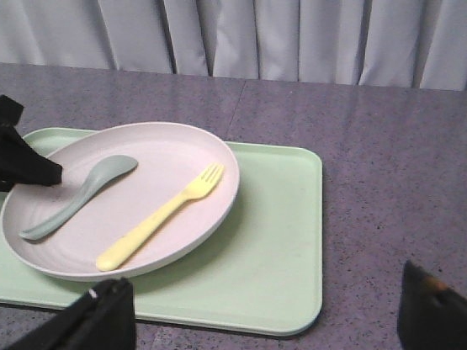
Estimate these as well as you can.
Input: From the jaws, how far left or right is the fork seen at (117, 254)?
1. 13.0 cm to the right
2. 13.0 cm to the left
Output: 2
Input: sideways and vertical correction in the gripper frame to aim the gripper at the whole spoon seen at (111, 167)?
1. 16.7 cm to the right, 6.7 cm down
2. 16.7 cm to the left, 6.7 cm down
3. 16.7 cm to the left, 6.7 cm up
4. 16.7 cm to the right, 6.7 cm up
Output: 2
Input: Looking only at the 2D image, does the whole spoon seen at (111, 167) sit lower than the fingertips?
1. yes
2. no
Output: 2
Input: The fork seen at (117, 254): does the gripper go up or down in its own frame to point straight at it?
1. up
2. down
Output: 2
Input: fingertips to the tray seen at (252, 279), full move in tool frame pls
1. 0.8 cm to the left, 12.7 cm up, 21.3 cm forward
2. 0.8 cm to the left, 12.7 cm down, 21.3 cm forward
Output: 2
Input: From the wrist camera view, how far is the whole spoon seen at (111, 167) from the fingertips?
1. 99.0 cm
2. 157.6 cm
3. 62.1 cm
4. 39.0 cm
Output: 4
